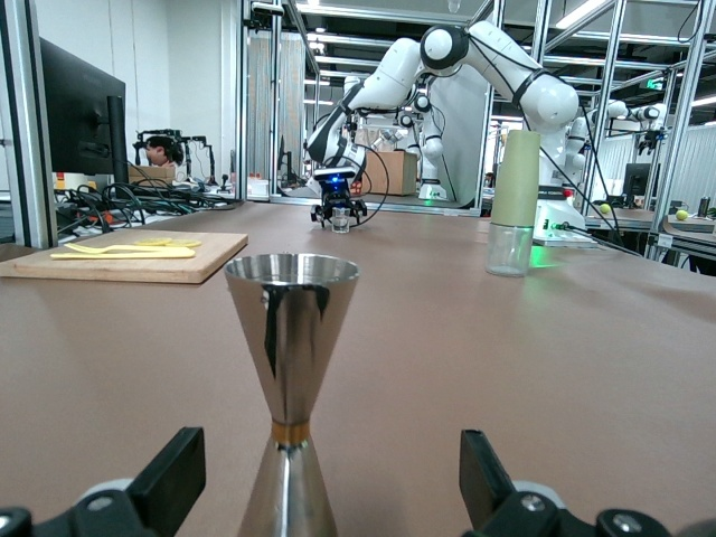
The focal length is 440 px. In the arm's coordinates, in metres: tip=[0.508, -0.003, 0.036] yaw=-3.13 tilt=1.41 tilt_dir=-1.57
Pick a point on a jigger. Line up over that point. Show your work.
Jigger: at (290, 391)
Where the gripper would land: (334, 437)
Error right in the picture ≈ -0.015 m
Error up in the picture ≈ -0.012 m (measured parallel to the ground, though from here the point appears above the landing spot)
Picture right, in the arm's axes = (cos(yaw), sin(yaw)) = (cos(-3.13), sin(-3.13)) = (-1.000, -0.012)
Picture up, in the arm's axes = (-sin(yaw), cos(yaw)) = (0.012, -1.000)
Move = error right × picture right + error up × picture up = -0.015 × (-1.000, -0.012) + (-0.012) × (0.012, -1.000) = (0.015, 0.012) m
Target = tip + move = (0.508, -0.003) + (0.015, 0.012) = (0.523, 0.009) m
Distance to move = √(0.015² + 0.012²) = 0.019 m
Lined up before moving (within 0.02 m)? 0.019 < 0.02, so yes
